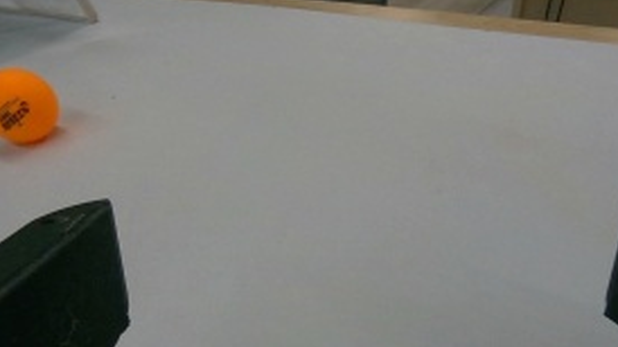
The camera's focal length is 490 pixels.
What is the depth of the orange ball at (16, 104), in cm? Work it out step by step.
Actual span ≈ 4.0 cm
Edges: (16, 68), (16, 143)
Apparent span = 143 - 68 = 75 px
Depth = focal length × actual span / apparent span = 490 × 4.0 / 75 = 26.1 cm
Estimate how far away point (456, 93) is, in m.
0.295
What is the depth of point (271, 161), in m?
0.251
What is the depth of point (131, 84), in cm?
34.0
